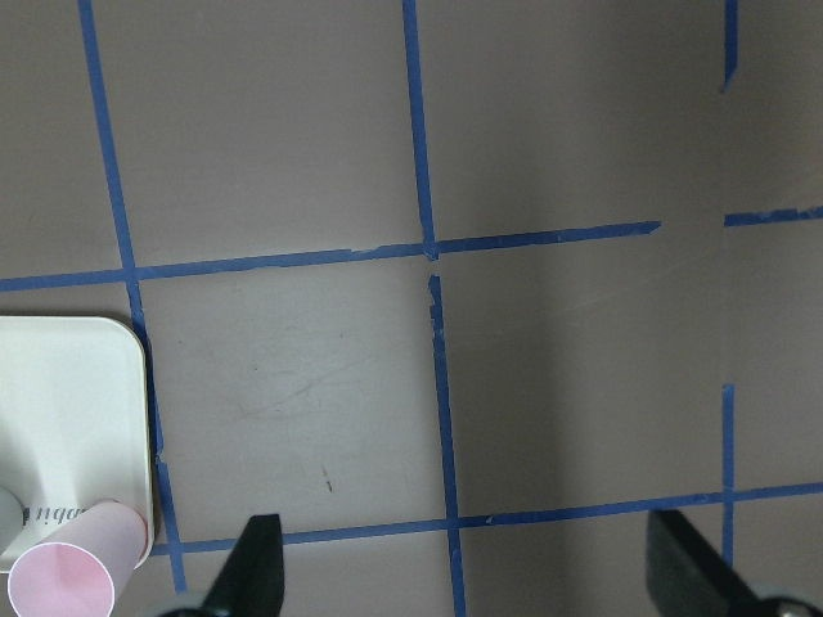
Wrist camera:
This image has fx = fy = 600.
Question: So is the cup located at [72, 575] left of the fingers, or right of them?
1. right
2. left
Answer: 2

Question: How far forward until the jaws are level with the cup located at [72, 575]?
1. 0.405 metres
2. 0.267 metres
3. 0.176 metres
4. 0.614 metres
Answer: 2

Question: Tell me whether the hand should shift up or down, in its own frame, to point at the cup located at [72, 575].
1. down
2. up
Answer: 1

